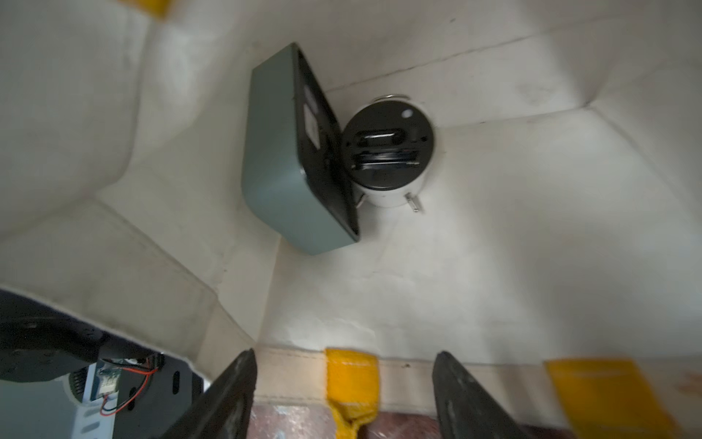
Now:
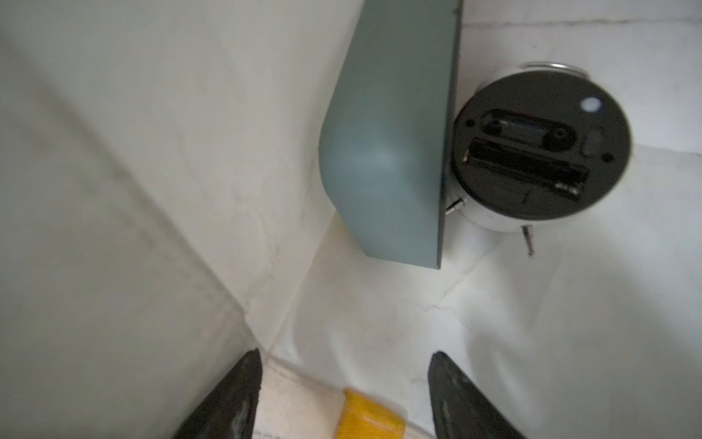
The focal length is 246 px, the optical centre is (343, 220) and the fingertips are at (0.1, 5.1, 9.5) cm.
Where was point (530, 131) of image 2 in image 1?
[383, 138]
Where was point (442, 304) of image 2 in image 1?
[378, 268]
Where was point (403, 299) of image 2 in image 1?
[351, 275]
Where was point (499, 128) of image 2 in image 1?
[366, 141]
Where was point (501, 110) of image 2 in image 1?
[362, 131]
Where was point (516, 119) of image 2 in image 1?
[373, 134]
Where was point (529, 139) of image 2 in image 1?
[384, 142]
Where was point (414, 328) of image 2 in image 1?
[363, 292]
